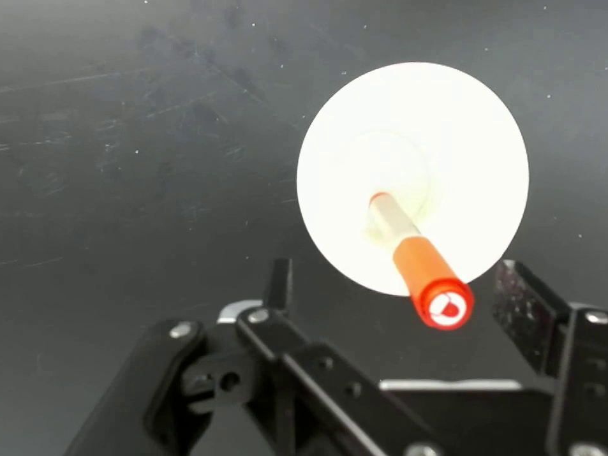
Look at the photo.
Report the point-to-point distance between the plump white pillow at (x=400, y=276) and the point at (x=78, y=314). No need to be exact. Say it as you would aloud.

plump white pillow not visible

camera to the marker distance pls
No need to be exact. Say it as you would aloud.

seventeen centimetres

